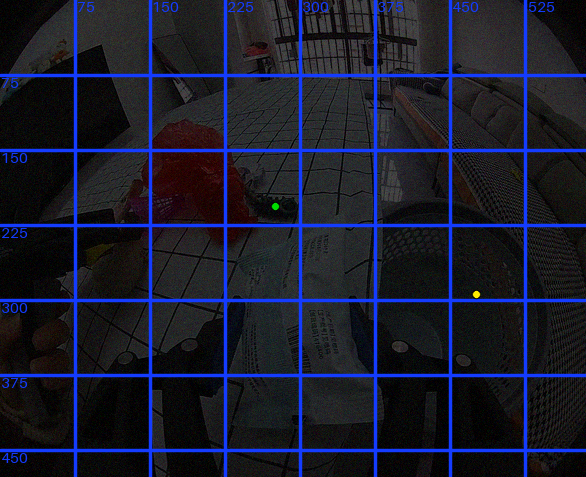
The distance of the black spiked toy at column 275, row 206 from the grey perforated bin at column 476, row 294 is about 12.5 in.
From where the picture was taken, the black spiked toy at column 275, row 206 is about 8.1 in away.
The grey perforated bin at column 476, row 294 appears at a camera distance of 10.0 in.
